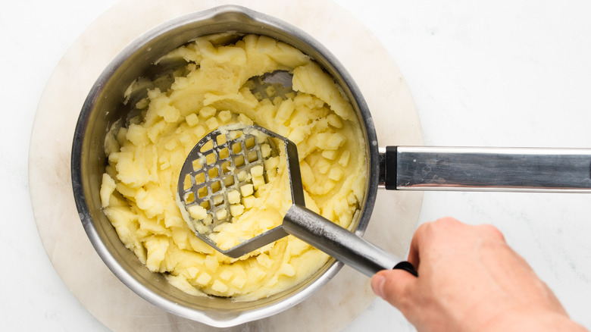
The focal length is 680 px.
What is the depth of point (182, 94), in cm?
47.2
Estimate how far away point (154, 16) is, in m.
0.482
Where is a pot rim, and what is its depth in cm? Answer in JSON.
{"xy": [82, 137], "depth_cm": 41.4}
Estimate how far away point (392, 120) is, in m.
0.481
